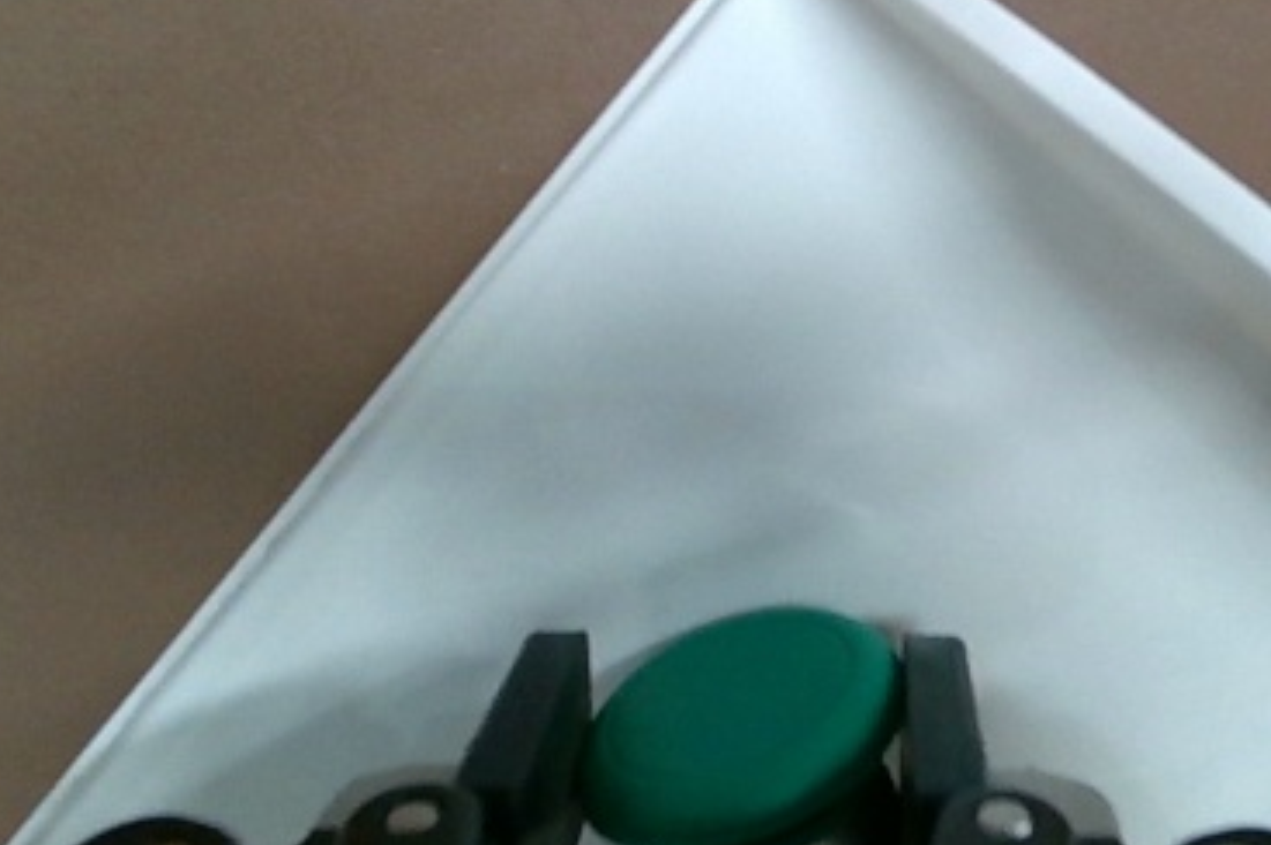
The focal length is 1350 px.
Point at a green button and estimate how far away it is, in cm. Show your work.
Location: (756, 718)
Opposite edges: (600, 827), (882, 638)
Span in the image = √((882 − 600)² + (827 − 638)²) = 339 px
Actual span ≈ 3.6 cm
Distance from the camera = focal length × actual span / span in the image = 1350 × 3.6 / 339 = 14.3 cm
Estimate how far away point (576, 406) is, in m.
0.17
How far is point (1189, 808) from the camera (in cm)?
17.3
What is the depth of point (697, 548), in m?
0.17
